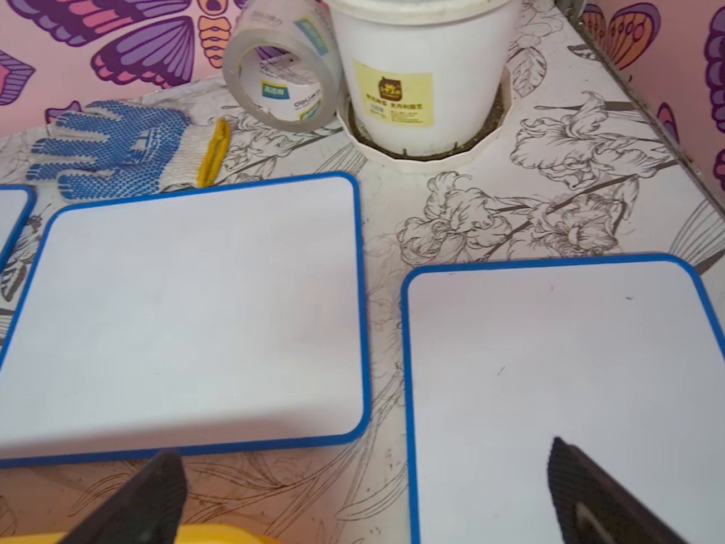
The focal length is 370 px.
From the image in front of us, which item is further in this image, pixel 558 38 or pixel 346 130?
pixel 558 38

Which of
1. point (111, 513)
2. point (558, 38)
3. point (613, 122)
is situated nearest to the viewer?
point (111, 513)

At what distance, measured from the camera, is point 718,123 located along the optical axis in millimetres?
318

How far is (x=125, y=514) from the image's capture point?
0.076 metres

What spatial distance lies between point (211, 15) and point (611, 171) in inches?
16.26

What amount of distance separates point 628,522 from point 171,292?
327 mm

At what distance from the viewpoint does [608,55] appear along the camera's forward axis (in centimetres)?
41.8

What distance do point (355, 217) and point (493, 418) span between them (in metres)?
0.178

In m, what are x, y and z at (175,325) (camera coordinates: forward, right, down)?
(0.306, -0.151, 0.040)

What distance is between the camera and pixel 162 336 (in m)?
0.304

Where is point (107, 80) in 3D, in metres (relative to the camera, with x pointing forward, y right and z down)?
(0.418, -0.287, -0.201)

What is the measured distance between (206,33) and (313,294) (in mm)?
304

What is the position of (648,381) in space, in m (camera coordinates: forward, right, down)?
(0.245, 0.187, 0.066)

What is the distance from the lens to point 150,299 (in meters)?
0.319

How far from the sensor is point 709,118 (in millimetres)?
325

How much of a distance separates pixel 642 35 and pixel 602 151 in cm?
15.4

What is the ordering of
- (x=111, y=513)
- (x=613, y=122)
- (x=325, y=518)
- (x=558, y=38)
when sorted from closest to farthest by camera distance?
(x=111, y=513)
(x=325, y=518)
(x=613, y=122)
(x=558, y=38)

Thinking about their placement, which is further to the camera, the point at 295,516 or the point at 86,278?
the point at 86,278

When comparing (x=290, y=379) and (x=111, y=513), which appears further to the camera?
(x=290, y=379)

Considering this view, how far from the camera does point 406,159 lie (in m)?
0.336

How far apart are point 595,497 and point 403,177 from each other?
28.5 cm

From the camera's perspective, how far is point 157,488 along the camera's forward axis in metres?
0.086

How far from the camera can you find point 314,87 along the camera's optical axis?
374 mm
